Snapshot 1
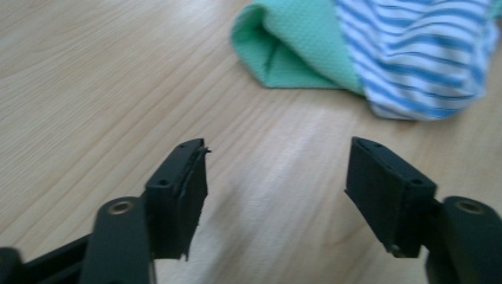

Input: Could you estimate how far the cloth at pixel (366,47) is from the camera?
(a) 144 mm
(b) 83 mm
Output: (a) 144 mm
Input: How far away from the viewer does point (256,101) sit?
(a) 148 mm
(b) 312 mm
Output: (a) 148 mm
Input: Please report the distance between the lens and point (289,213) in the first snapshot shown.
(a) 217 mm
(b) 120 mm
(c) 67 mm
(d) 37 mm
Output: (b) 120 mm
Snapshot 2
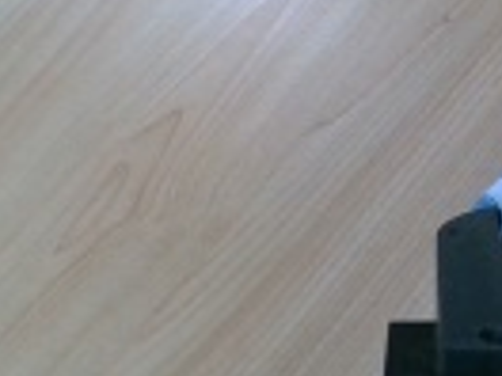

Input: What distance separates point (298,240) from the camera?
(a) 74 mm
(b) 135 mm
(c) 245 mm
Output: (c) 245 mm
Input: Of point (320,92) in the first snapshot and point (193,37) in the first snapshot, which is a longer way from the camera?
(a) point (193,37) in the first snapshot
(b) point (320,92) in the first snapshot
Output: (a) point (193,37) in the first snapshot
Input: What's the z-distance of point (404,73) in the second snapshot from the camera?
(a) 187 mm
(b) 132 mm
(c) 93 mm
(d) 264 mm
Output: (d) 264 mm
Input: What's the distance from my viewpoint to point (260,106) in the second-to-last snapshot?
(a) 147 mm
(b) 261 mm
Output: (a) 147 mm
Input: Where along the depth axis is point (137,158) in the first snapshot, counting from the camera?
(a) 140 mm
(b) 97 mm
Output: (a) 140 mm
